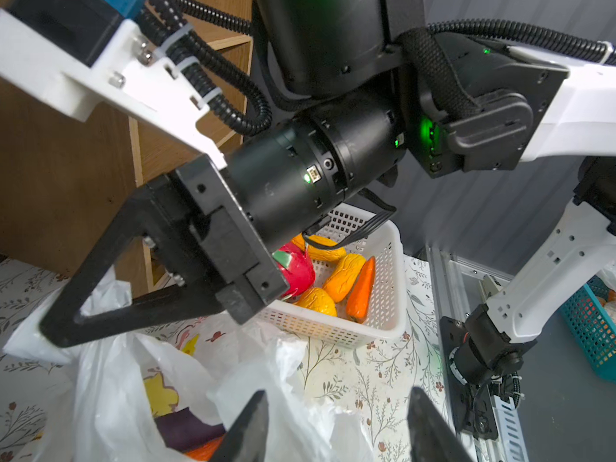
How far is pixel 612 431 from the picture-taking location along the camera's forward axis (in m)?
0.48

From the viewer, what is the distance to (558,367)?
1.830 feet

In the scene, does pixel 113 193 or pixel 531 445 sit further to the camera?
pixel 531 445

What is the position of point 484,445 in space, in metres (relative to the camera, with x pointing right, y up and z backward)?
(0.271, -0.305, -0.426)

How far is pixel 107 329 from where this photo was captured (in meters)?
0.15

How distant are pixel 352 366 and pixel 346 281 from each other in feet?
0.44

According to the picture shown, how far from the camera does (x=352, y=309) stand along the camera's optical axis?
500 millimetres

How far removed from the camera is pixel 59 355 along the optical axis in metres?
0.15

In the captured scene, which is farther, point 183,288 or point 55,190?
point 55,190

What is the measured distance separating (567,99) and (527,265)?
0.27 meters

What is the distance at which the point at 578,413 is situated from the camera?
0.49 metres

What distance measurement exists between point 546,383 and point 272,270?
66.5 cm

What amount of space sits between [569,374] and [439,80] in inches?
27.77

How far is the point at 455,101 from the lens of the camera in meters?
0.14

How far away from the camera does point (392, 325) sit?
43.1 cm

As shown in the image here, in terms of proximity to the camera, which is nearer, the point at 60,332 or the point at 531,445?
the point at 60,332

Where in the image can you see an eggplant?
(186, 428)

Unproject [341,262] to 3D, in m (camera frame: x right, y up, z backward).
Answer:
(0.068, -0.057, -0.567)
